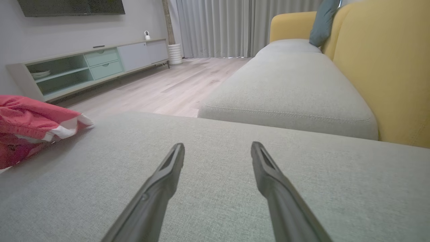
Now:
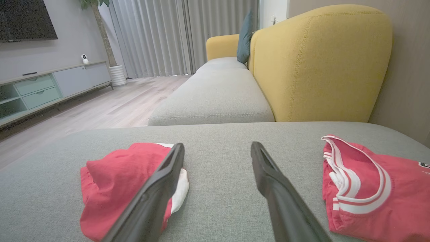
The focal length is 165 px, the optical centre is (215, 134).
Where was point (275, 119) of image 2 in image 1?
[380, 136]
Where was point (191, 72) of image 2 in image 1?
[248, 55]
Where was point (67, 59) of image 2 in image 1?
[132, 35]
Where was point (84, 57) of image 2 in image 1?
[146, 33]
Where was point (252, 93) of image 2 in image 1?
[343, 87]
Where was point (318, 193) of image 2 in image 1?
out of view
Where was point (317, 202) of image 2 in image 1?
out of view
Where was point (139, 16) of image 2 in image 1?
out of view
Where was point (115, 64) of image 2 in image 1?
[174, 42]
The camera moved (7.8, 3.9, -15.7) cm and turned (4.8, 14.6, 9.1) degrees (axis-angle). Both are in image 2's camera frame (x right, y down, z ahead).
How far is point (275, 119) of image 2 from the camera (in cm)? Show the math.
In image 1: (380, 136)
Lens distortion: too large to triangulate
Depth ≈ 71.1 cm
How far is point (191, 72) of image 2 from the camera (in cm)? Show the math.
In image 1: (248, 55)
Lens distortion: small
With the camera's turn undone = (248, 55) rotated by (-4.8, -14.6, -9.1) degrees = (194, 71)
Parallax in x = 194 - 191 = 3 px, too small to triangulate
Depth ≈ 375.5 cm
